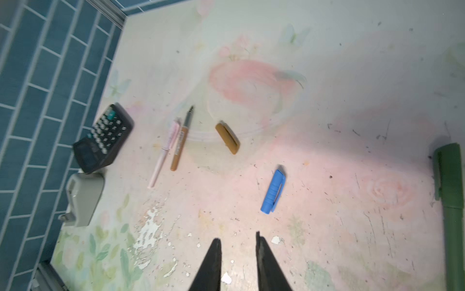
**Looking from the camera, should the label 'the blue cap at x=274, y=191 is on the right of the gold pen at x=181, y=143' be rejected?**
no

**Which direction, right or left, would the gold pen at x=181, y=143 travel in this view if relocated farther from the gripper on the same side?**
left

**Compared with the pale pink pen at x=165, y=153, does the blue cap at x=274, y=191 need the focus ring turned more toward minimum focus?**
yes

